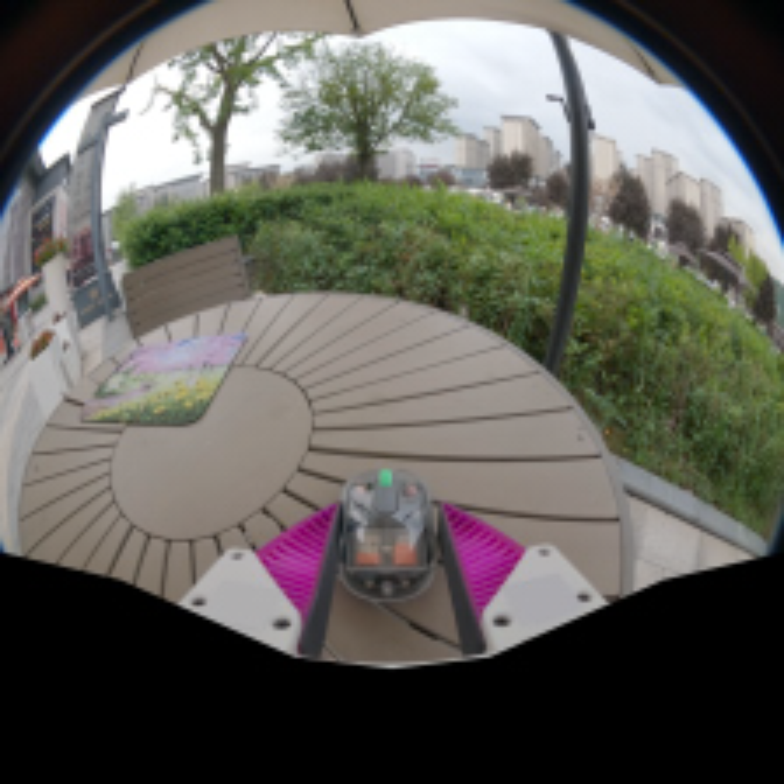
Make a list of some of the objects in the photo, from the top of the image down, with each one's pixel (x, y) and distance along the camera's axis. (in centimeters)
1. brown wooden chair: [208, 274]; 90.7 cm
2. floral mouse pad: [176, 383]; 34.1 cm

